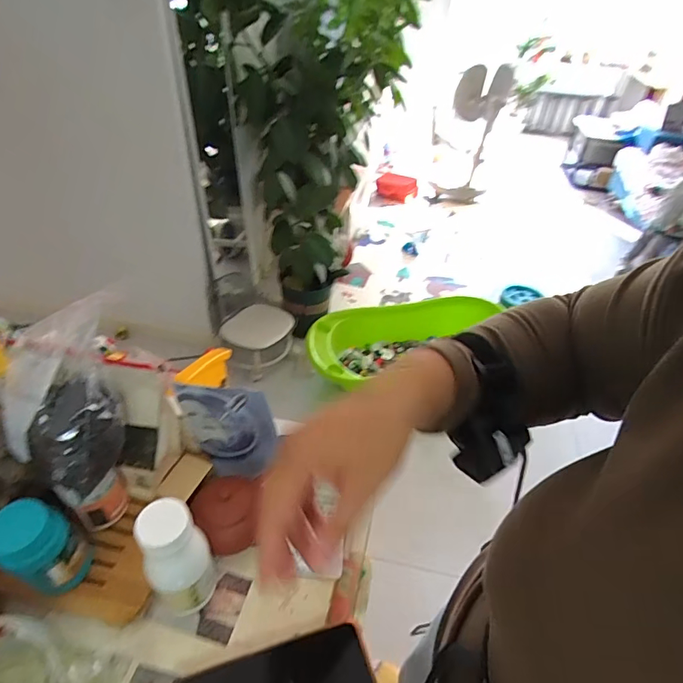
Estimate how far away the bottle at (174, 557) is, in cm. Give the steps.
Opposite edges: (157, 499), (195, 612)
Actual size ≈ 10.5 cm
Apparent size = √((195 - 157)² + (612 - 499)²) = 119 px
Focal length ≈ 450 px
Depth = focal length · actual size / apparent size = 450 · 10.5 / 119 = 39.7 cm
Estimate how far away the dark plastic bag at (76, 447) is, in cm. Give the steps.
Opposite edges: (79, 375), (79, 503)
Actual size ≈ 11.1 cm
Apparent size = 503 - 375 = 128 px
Depth = focal length · actual size / apparent size = 450 · 11.1 / 128 = 39.0 cm
